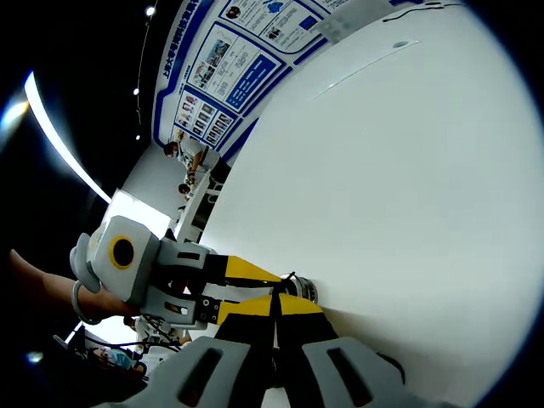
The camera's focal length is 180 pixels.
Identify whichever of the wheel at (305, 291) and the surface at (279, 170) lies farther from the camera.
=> surface at (279, 170)
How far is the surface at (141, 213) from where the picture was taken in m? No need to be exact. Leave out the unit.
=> 3.18
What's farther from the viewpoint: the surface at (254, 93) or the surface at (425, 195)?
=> surface at (254, 93)
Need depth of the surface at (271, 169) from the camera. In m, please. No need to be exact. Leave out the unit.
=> 0.34
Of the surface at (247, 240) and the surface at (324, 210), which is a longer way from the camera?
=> surface at (247, 240)
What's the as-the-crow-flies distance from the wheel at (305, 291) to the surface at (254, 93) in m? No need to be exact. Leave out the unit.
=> 2.52
